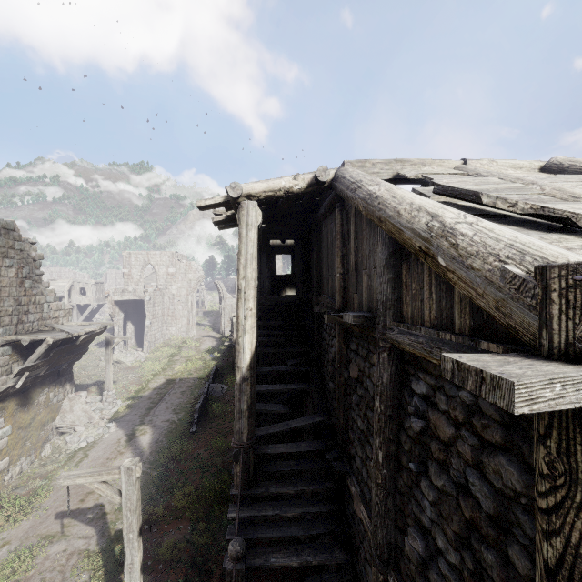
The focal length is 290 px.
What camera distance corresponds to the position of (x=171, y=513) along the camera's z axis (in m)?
10.8

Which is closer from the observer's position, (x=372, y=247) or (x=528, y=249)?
(x=528, y=249)

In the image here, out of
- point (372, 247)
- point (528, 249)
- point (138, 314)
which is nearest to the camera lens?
point (528, 249)

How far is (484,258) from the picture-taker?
81.3 inches

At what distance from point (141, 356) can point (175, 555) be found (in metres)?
23.1

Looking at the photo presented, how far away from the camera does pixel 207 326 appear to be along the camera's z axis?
126ft

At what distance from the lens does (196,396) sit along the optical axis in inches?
813

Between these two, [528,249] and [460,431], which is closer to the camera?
[528,249]

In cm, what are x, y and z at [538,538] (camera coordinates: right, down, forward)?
(135, 135, 158)

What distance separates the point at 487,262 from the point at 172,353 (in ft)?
105

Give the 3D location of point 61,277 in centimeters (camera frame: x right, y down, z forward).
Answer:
(-5080, -292, 6438)

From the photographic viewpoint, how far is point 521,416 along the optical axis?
1898 millimetres

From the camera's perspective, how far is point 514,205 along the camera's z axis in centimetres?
271

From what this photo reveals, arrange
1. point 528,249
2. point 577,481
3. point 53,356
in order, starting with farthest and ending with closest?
1. point 53,356
2. point 528,249
3. point 577,481

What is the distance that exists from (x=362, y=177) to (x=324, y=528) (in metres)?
6.55

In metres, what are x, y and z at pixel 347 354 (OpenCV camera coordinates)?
(1.14, 1.27, 5.85)

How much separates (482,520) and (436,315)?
1.63 meters

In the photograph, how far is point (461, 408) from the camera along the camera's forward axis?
2.45m

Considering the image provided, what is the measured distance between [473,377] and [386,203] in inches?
112

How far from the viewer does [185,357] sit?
2841 centimetres

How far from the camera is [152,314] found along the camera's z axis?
103 ft

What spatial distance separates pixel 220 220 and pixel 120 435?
46.1ft

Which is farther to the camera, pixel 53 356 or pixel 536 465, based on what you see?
pixel 53 356
